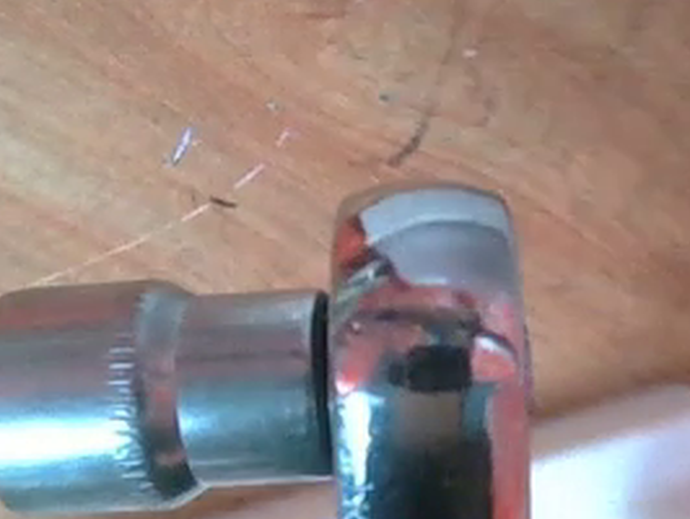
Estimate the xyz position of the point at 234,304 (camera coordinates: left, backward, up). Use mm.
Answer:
(9, -81, -4)

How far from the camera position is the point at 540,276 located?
0.555 feet

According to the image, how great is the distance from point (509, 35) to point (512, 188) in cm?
2.4

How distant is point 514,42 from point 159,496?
10.7 cm

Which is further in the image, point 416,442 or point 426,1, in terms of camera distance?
point 426,1

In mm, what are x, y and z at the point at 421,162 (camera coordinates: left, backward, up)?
(-13, -163, 15)

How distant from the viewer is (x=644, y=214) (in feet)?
0.56

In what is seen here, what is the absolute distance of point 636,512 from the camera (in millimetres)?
160

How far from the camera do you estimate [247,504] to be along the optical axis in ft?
0.54

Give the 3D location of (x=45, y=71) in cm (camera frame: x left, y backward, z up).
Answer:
(4.3, -15.3, 2.7)

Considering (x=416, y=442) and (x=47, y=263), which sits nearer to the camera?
(x=416, y=442)

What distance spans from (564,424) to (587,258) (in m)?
0.03

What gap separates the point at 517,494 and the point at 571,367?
108mm

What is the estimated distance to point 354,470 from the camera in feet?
0.22

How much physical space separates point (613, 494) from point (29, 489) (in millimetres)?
109

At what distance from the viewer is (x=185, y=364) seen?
7.7 cm

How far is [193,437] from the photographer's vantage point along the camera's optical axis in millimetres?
76

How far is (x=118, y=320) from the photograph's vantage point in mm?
79

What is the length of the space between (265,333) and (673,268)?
115mm

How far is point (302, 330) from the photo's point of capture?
0.08m
